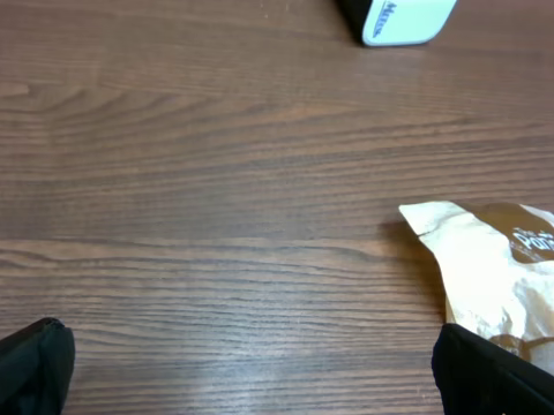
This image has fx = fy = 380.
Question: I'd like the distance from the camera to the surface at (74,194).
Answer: 9.1 inches.

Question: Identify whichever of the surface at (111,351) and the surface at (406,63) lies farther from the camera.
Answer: The surface at (406,63).

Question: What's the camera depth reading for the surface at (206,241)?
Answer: 9.3 inches.

